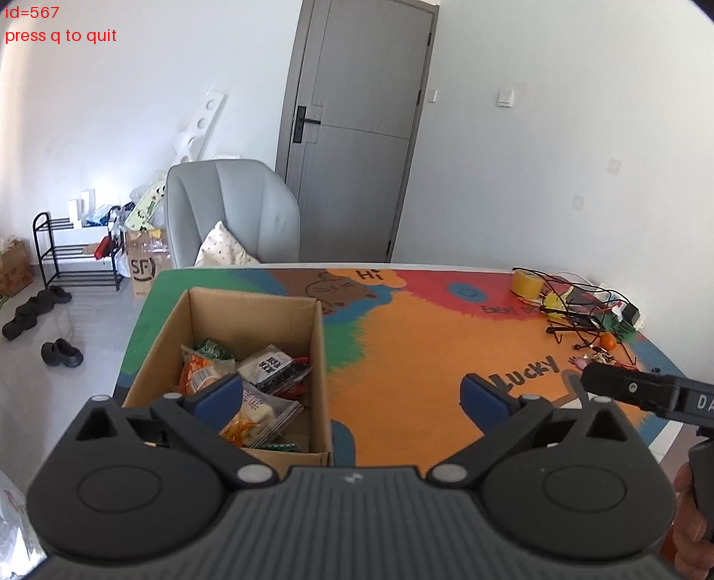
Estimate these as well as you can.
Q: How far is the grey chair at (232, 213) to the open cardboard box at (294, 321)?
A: It's about 73.7 cm.
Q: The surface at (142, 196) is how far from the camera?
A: 140.5 cm from the camera.
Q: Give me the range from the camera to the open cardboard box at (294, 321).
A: 37.4 cm from the camera.
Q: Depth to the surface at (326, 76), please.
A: I'd say 165.8 cm.
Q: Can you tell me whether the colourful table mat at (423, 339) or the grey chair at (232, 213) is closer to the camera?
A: That's the colourful table mat.
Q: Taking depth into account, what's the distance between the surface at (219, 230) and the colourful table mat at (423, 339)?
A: They're about 67.6 cm apart.
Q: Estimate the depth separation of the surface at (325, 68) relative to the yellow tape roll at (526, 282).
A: The surface at (325, 68) is 90.2 cm farther back.
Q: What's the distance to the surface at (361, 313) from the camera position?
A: 55.8 cm from the camera.
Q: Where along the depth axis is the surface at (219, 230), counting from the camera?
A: That's 89.4 cm.
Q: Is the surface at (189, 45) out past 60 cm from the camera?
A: Yes
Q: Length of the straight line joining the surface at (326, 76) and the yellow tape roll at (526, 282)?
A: About 168.5 cm apart.
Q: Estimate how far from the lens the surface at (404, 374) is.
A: The depth is 43.8 cm.
